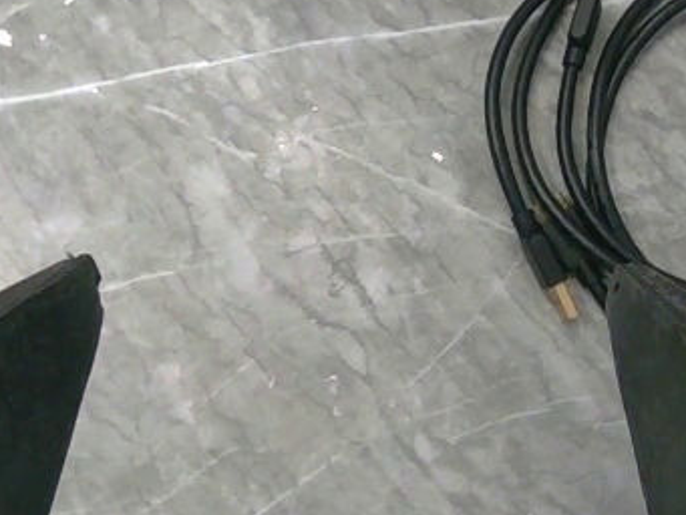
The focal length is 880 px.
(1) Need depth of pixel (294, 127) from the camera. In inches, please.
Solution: 13 inches.
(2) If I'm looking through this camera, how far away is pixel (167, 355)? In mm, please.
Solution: 312 millimeters.
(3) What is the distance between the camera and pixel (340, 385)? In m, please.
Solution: 0.31 meters.
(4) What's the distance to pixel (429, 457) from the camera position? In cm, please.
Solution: 30 centimeters.
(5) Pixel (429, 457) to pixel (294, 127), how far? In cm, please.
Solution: 13 centimeters.
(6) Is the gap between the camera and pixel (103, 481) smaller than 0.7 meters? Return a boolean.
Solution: True
